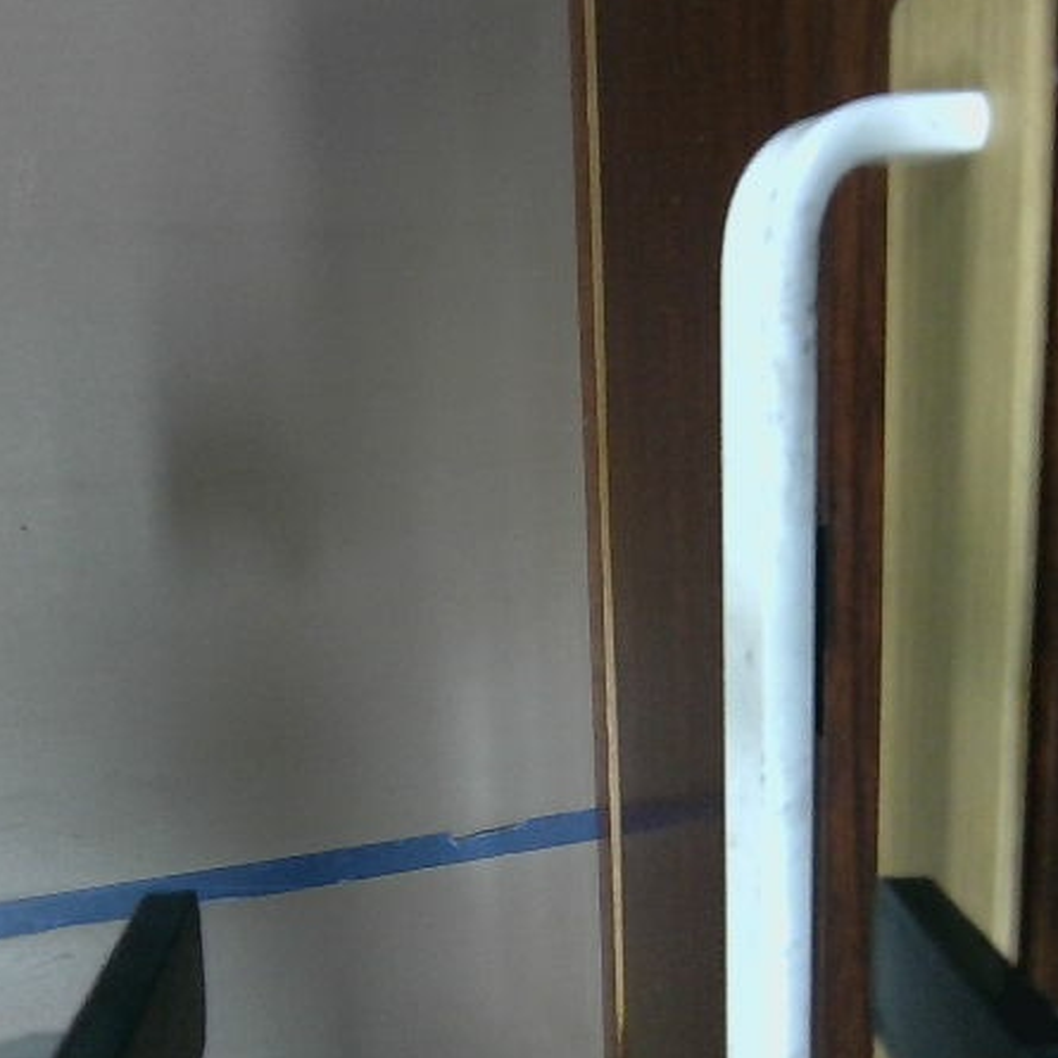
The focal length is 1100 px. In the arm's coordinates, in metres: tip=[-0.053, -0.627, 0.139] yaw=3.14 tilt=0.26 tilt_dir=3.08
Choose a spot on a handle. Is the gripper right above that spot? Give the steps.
Handle: at (783, 191)
Spot straight below the gripper: (356, 664)
Error right in the picture ≈ 0.030 m
Error up in the picture ≈ 0.100 m
Picture right, in the arm's axes = (cos(yaw), sin(yaw)) = (cos(3.14), sin(3.14)) = (-1.000, 0.002)
Picture up, in the arm's axes = (-sin(yaw), cos(yaw)) = (-0.002, -1.000)
Move = error right × picture right + error up × picture up = 0.030 × (-1.000, 0.002) + 0.100 × (-0.002, -1.000) = (-0.030, -0.100) m
New position = tip + move = (-0.053, -0.627) + (-0.030, -0.100) = (-0.083, -0.727) m
Length of the move = √((-0.030)² + (-0.100)²) = 0.104 m
Lined up (within 0.02 m)? 0.104 ≥ 0.02, so no
